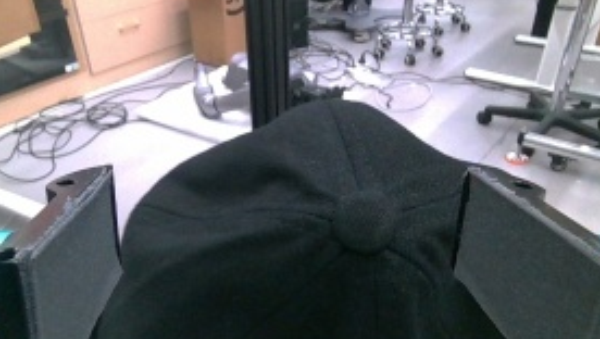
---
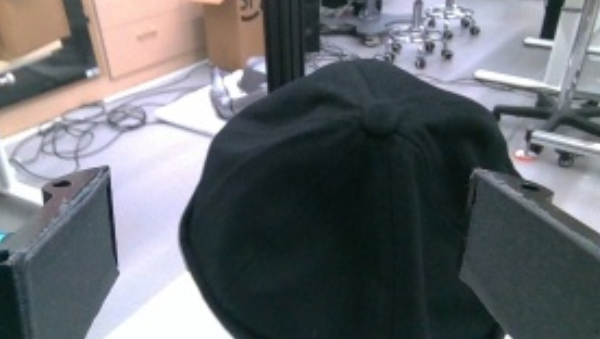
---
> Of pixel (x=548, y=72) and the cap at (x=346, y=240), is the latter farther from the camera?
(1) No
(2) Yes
1
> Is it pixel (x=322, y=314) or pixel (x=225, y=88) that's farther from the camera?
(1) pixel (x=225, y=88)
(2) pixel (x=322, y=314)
1
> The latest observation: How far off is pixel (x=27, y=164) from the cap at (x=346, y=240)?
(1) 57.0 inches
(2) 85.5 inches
2
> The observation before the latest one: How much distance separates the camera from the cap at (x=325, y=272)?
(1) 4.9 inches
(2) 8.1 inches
1
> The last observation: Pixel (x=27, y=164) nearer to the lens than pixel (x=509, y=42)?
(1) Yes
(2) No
1
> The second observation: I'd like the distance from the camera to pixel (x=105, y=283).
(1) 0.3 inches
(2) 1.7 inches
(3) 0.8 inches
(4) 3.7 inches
4
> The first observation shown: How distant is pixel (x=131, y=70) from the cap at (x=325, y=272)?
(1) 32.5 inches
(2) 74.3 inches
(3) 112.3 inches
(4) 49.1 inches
3
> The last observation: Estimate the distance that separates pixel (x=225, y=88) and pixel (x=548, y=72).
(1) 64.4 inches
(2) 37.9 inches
1
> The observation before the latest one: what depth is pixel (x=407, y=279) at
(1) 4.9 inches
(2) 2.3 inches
1
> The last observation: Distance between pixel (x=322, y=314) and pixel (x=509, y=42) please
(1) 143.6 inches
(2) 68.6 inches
1
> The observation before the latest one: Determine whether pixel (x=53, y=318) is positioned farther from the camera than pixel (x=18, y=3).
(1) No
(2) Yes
1
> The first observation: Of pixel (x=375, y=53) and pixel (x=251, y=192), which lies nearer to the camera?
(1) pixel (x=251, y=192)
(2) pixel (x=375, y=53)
1
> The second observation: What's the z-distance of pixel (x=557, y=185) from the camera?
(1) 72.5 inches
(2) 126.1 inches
1
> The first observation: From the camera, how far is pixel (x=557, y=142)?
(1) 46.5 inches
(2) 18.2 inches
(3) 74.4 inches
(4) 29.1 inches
3
